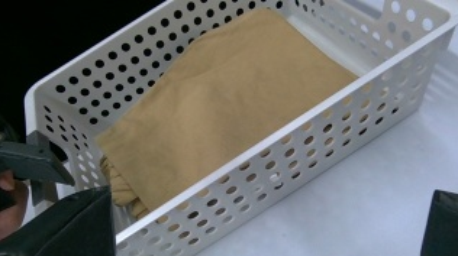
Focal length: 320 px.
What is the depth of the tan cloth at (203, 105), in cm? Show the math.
Physical size: about 21.4 cm
Edges: (110, 166), (306, 40)
Size in pixels = sqrt((306 - 110)^2 + (166 - 40)^2) = 233 px
Distance = focal length * physical size / size in pixels = 320 * 21.4 / 233 = 29.4 cm
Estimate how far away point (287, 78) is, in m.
0.285
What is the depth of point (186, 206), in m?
0.194
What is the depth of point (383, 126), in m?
0.244
